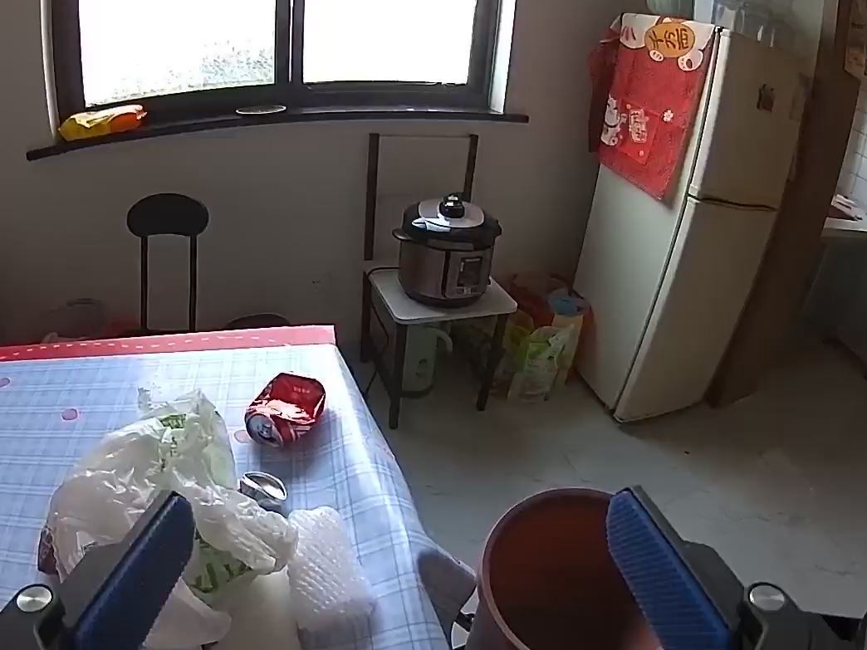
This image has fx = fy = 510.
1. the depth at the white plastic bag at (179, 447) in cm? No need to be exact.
About 36 centimetres.
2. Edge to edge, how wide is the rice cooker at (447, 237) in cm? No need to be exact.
About 26 centimetres.
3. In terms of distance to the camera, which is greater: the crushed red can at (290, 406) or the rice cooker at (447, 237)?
The rice cooker.
